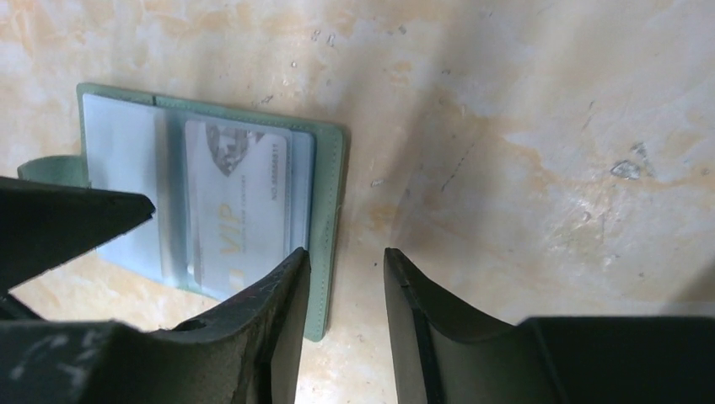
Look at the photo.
Query: The spot at pixel (29,40) vs the spot at pixel (540,194): is the first one farther from the camera? (yes/no)
Result: Yes
Query: Estimate the camera's range to the spot at pixel (664,194). Answer in centimetres. Digits only.
Result: 11.6
Query: Need depth of the spot at pixel (36,219) from the camera. Answer in centimetres. Digits only.
Result: 14.0
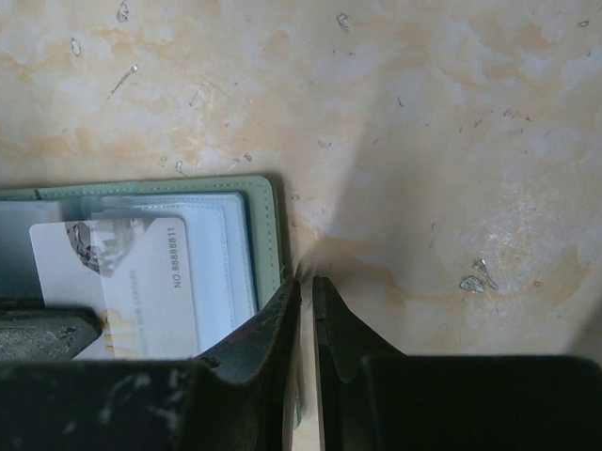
Query: The spot at pixel (238,178) vs the spot at pixel (18,184): is the first one farther from the camera? (yes/no)
Result: No
Query: Estimate the camera's range to the spot at pixel (182,147). Answer in centimetres. Digits only.
Result: 15.3
Query: Need depth of the spot at pixel (482,195) from the camera. Answer in centimetres. Digits only.
Result: 12.9
